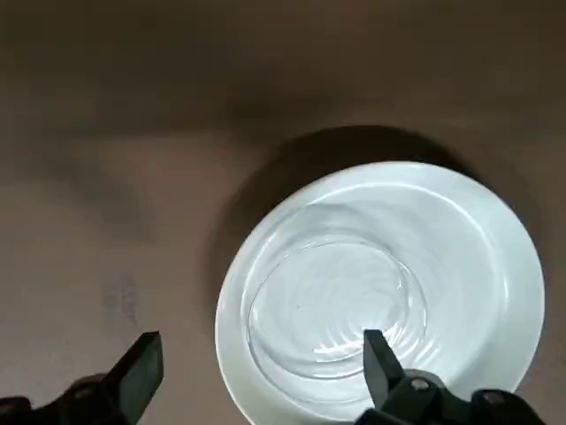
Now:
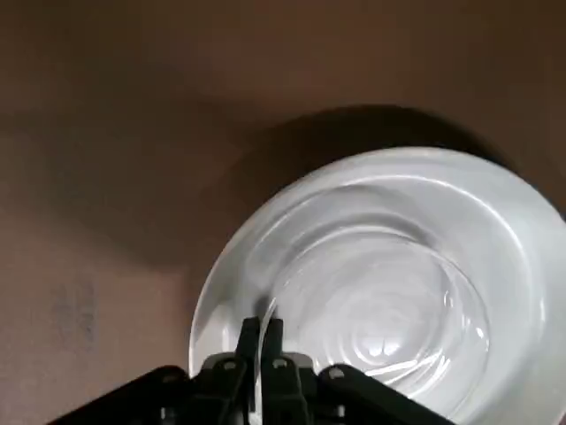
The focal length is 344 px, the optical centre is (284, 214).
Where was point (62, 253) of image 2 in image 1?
[110, 254]
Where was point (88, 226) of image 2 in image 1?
[130, 232]
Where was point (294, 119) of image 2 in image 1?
[294, 140]
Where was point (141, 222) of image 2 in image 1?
[172, 228]
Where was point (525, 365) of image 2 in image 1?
[495, 338]
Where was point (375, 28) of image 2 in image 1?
[359, 64]
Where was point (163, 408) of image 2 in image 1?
on the gripper
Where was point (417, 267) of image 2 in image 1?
[400, 259]
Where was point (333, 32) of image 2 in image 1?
[325, 68]
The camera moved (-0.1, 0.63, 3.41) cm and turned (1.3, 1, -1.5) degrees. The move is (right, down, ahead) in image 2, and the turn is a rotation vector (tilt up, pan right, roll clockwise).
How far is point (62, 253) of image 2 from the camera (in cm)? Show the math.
Same point in image 1: (110, 254)
Lens distortion: small
Without the rotation = (110, 254) rotated by (-1.3, -1, 1.5) degrees = (101, 258)
Shift in x = 101 - 62 = 39 px
Pixels from centre = 101 - 284 = -183 px
Depth = (focal length * move right - pixels from centre * move ahead) / shift = (344 * (-0.1) - (-183) * 3.41) / 39 = (-34.4 - (-624.03)) / 39 = 589.63 / 39 = 15.1 cm
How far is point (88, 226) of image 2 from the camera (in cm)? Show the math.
Same point in image 1: (130, 232)
Lens distortion: small
Without the rotation = (130, 232) rotated by (-1.3, -1, 1.5) degrees = (122, 236)
Shift in x = 122 - 88 = 34 px
Pixels from centre = 122 - 284 = -162 px
Depth = (focal length * move right - pixels from centre * move ahead) / shift = (344 * (-0.1) - (-162) * 3.41) / 34 = (-34.4 - (-552.42)) / 34 = 518.02 / 34 = 15.2 cm
